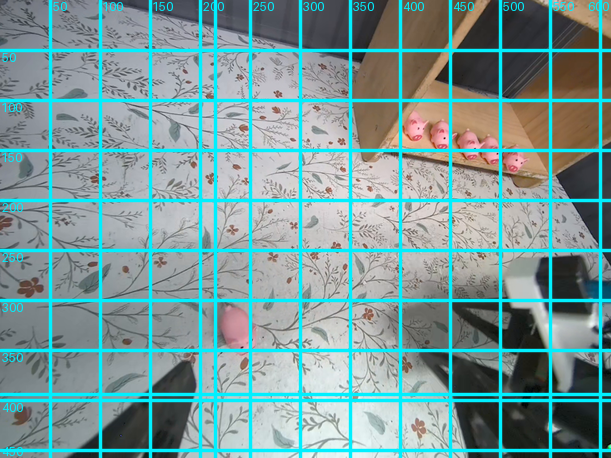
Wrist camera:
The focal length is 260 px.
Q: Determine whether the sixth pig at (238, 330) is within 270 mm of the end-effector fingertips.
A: Yes
